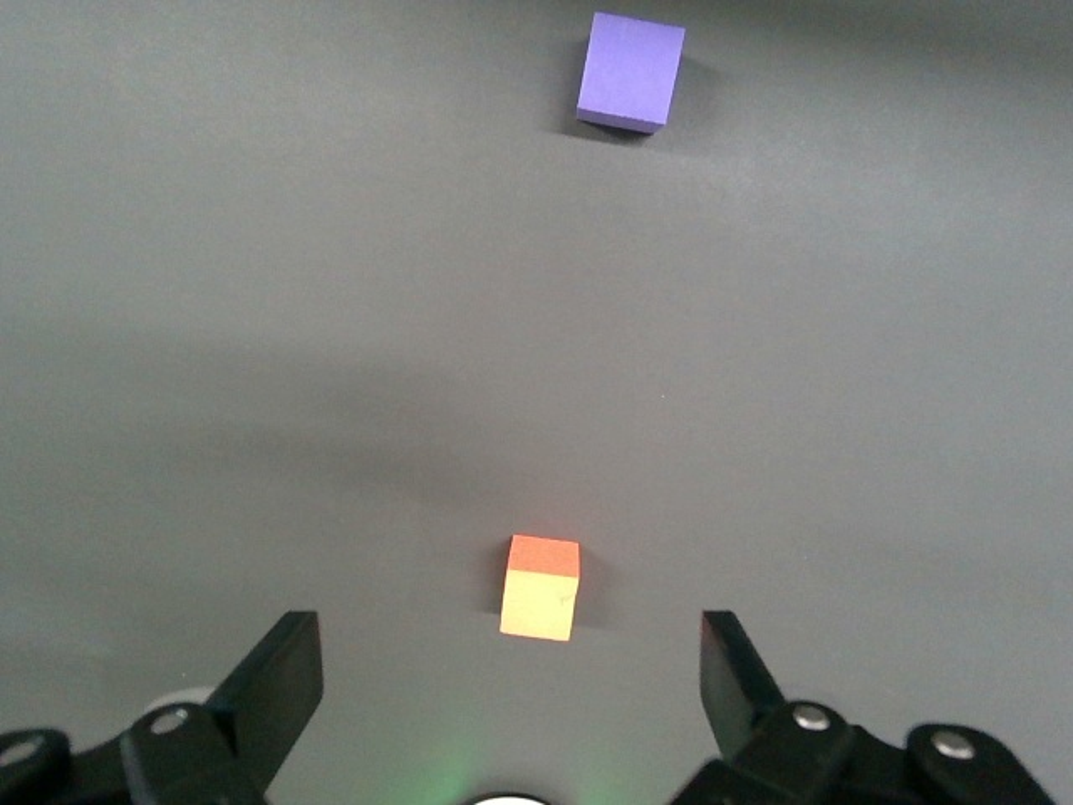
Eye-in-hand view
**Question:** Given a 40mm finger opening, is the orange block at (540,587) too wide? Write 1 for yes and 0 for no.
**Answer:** 1

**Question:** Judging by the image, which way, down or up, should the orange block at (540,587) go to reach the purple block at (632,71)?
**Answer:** Up.

